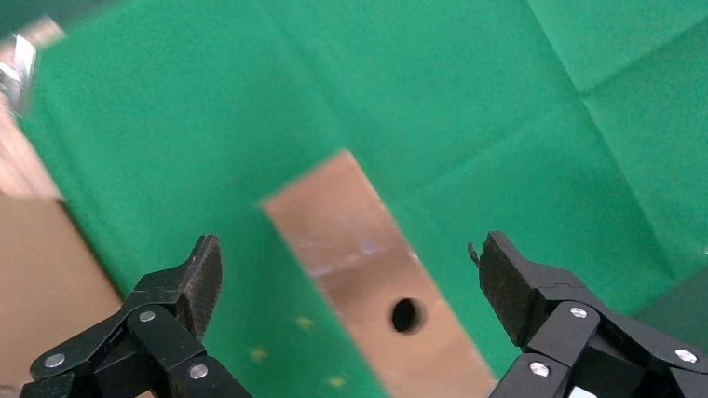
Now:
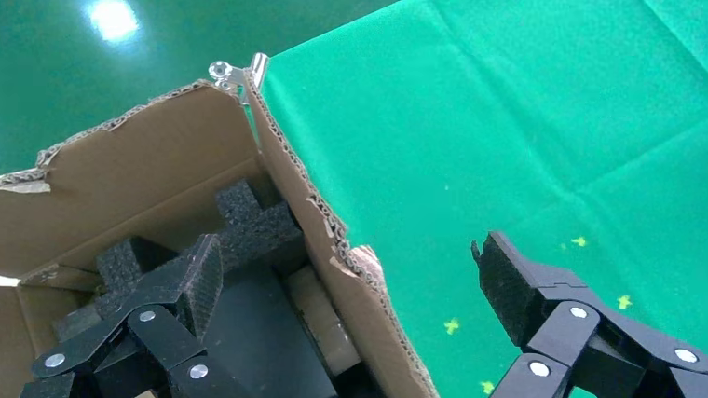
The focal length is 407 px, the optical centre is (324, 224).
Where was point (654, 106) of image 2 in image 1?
[499, 99]
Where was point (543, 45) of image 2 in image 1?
[381, 22]
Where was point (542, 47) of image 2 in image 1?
[380, 24]
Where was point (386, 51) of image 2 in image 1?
[186, 36]
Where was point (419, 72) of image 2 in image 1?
[228, 63]
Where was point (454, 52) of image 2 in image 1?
[271, 35]
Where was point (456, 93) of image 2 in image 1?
[272, 90]
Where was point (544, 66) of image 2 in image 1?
[380, 51]
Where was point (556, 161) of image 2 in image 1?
[385, 169]
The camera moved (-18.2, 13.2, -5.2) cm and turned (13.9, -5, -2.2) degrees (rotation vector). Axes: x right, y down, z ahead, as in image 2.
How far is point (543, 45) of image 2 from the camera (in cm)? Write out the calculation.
Match in image 1: (381, 22)
Lens distortion: small
Corrected for the turn = (381, 22) rotated by (-13.9, 5, 2.2) degrees = (417, 134)
Disparity in x = 417 − 543 = -126 px
Pixels from centre = 417 − 324 = 93 px
Depth = (focal length × move right − pixels from centre × move ahead) ÷ disparity = (407 × (-18.2) − 93 × (-5.2)) ÷ (-126) = (-7407.4 − (-483.6)) ÷ (-126) = -6923.8 ÷ (-126) = 55.0 cm
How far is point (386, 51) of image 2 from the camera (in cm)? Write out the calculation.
Match in image 1: (186, 36)
Lens distortion: small
Corrected for the turn = (186, 36) rotated by (-13.9, 5, 2.2) degrees = (238, 145)
Disparity in x = 238 − 386 = -148 px
Pixels from centre = 238 − 324 = -86 px
Depth = (focal length × move right − pixels from centre × move ahead) ÷ disparity = (407 × (-18.2) − (-86) × (-5.2)) ÷ (-148) = (-7407.4 − 447.2) ÷ (-148) = -7854.6 ÷ (-148) = 53.1 cm
